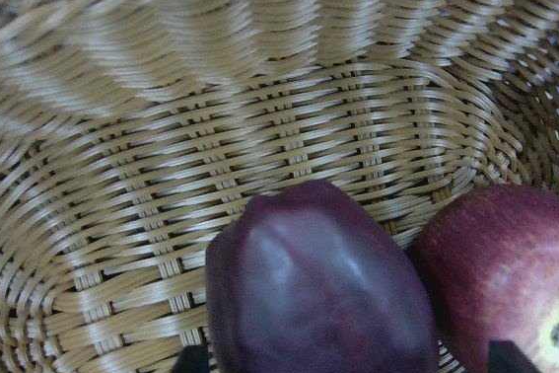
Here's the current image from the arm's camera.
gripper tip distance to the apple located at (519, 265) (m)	0.066
